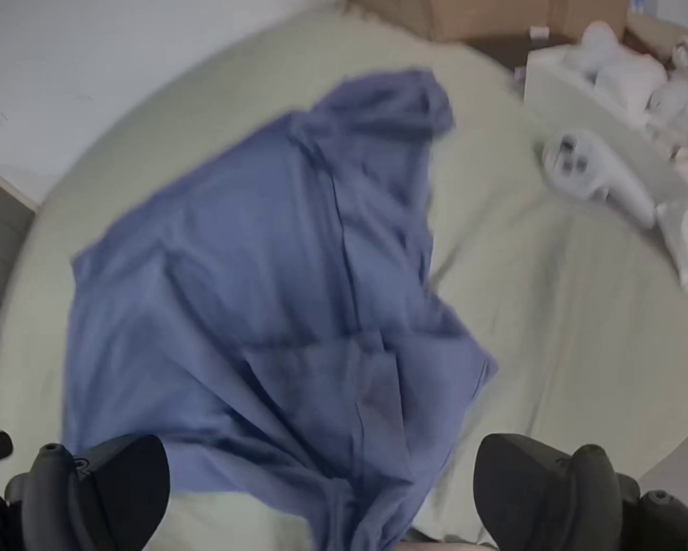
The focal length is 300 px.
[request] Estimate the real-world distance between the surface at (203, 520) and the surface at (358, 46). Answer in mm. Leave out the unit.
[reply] 722
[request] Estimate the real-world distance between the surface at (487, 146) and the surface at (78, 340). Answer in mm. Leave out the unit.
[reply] 581
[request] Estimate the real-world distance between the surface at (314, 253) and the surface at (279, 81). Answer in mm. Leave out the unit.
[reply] 397
